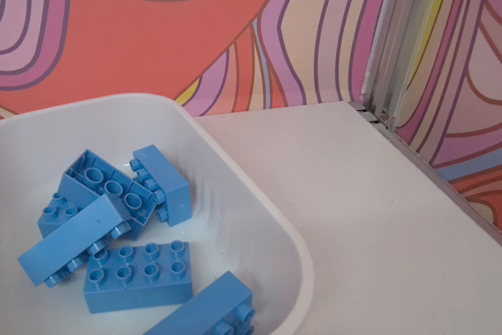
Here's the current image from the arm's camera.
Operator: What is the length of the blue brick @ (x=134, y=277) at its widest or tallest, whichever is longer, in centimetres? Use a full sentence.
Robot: In the real world, the longest dimension of the blue brick @ (x=134, y=277) is about 6.1 cm.
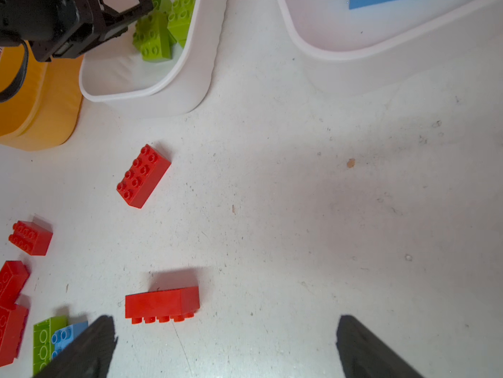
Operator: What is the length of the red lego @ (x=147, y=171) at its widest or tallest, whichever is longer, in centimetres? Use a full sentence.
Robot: In the real world, the longest dimension of the red lego @ (x=147, y=171) is about 6.3 cm.
